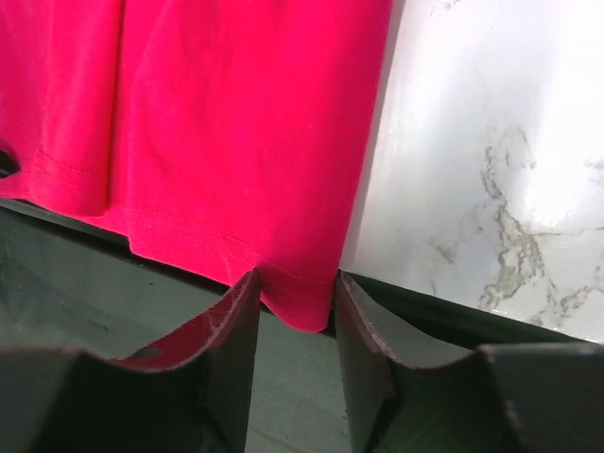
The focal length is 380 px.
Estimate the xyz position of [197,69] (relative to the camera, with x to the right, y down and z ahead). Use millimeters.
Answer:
(-39, -58, 138)

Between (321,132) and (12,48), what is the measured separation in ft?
0.583

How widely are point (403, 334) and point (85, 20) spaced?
0.561ft

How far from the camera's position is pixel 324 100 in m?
0.120

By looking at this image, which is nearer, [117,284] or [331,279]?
[331,279]

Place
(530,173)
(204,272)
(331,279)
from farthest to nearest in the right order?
1. (204,272)
2. (331,279)
3. (530,173)

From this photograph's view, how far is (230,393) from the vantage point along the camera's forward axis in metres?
0.089

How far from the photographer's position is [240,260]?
14.9 centimetres

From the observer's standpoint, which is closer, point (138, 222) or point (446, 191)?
point (446, 191)

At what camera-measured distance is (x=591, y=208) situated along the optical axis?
0.344 feet

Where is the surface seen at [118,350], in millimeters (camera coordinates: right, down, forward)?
(-108, 73, 218)

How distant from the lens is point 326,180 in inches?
5.03

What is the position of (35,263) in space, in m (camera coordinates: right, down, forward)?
(-0.170, 0.023, 0.236)

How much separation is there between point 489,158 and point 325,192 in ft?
0.170

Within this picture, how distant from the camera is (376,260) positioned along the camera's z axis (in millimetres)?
137

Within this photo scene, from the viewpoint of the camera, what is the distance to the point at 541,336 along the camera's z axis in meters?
0.120

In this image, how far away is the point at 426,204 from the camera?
0.124 meters

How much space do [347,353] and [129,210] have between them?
110 mm

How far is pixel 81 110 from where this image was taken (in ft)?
0.523

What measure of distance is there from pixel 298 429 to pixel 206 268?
86 mm

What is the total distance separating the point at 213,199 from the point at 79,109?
0.073 metres

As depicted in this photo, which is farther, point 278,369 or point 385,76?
point 278,369

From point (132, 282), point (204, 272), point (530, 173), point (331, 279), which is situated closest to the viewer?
point (530, 173)
